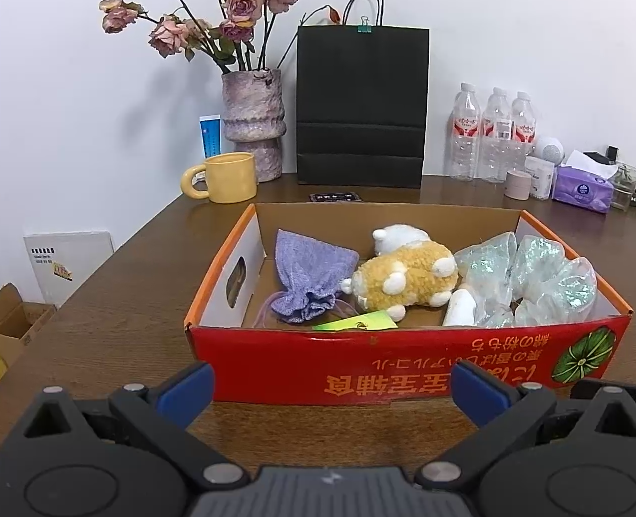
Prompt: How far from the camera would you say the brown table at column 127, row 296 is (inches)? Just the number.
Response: 15.3

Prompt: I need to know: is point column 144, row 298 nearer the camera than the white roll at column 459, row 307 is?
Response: nope

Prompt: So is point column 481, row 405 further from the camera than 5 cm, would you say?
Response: yep

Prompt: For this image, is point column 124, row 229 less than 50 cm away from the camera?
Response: nope

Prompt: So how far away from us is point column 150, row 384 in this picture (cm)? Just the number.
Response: 27.0

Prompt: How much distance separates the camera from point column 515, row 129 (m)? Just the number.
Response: 0.726

